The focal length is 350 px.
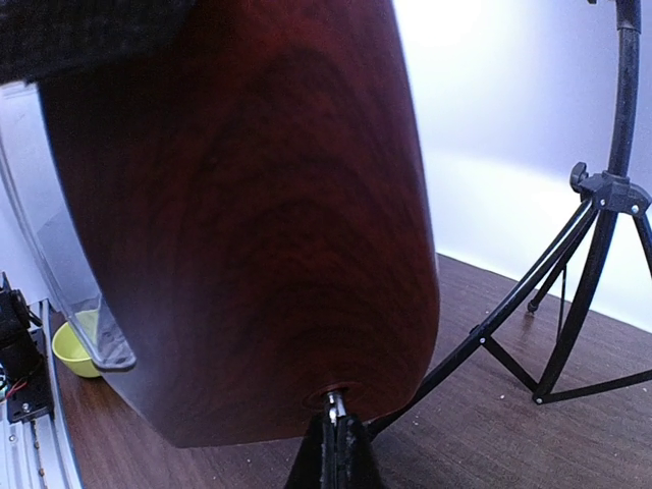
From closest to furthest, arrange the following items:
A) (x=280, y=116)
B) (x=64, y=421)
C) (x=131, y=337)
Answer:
(x=280, y=116), (x=131, y=337), (x=64, y=421)

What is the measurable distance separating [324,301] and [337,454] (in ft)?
0.126

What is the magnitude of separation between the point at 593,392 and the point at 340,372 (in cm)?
32.7

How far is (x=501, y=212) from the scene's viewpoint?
23.74 inches

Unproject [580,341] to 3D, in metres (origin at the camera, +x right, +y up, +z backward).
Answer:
(0.373, -0.149, -0.411)

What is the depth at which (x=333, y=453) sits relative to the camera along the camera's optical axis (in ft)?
0.238

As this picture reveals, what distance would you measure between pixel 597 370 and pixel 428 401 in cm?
25.6

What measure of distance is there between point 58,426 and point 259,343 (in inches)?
16.06

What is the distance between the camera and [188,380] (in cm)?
7.7

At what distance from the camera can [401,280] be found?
7.1 cm

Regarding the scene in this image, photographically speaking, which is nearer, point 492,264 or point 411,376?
point 411,376

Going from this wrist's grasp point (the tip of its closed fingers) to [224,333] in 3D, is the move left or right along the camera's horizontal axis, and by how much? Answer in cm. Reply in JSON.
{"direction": "left", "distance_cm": 2.4}

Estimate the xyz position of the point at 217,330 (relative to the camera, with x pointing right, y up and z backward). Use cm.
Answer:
(-2.4, -1.8, -6.8)

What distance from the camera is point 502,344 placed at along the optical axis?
428mm

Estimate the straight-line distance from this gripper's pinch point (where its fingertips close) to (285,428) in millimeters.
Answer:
22

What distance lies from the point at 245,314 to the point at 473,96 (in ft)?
2.157

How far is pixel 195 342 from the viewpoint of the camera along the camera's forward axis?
0.226 feet

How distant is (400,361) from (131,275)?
7.2 centimetres

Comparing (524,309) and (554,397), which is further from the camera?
(524,309)

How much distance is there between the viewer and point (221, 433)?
0.099m

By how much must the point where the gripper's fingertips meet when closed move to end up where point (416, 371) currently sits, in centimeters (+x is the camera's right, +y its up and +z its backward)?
(2.4, 1.6, -0.5)

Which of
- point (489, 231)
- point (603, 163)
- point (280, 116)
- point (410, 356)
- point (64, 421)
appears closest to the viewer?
point (280, 116)

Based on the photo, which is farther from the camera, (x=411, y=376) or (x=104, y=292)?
(x=411, y=376)

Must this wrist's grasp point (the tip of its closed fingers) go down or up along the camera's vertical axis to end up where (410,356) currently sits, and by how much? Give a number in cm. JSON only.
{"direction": "up", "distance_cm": 2.3}

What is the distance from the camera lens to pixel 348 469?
0.208ft

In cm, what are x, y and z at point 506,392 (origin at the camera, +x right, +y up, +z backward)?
(20.9, -17.9, -34.8)

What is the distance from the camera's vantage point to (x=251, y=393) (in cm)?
8.6
